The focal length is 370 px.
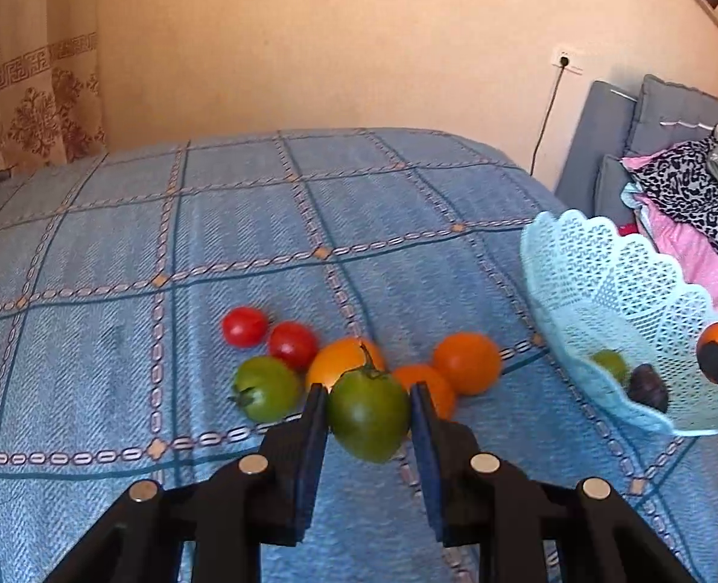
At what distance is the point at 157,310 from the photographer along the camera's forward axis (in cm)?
22.8

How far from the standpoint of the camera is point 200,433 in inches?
6.82

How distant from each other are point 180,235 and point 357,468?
23.0 centimetres

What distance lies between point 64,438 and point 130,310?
0.336 feet

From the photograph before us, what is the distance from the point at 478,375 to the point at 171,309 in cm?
20.1

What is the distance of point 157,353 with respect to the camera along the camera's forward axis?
0.672ft

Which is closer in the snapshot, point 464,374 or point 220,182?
point 464,374

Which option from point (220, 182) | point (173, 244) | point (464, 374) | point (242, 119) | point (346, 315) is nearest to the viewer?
point (464, 374)

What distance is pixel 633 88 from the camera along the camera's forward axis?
1153mm

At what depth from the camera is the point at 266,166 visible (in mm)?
395

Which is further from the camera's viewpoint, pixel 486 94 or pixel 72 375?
pixel 486 94

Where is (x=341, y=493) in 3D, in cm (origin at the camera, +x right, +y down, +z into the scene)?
(-0.9, 9.9, 16.3)

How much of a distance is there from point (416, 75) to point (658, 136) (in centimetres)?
103.7

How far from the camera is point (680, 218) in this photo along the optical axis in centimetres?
92.7

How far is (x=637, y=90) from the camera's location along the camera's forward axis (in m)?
1.16

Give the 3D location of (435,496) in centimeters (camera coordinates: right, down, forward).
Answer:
(1.7, 4.5, 7.1)

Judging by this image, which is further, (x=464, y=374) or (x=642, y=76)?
(x=642, y=76)

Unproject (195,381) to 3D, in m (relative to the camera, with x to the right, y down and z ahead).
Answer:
(-0.095, 0.051, 0.196)

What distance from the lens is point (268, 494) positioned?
6.9 cm

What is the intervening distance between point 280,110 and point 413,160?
73.4 centimetres

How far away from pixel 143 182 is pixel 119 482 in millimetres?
316

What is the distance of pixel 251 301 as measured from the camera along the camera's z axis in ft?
0.81

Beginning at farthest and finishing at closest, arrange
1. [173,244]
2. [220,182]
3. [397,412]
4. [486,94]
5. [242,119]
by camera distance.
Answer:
1. [486,94]
2. [242,119]
3. [220,182]
4. [173,244]
5. [397,412]
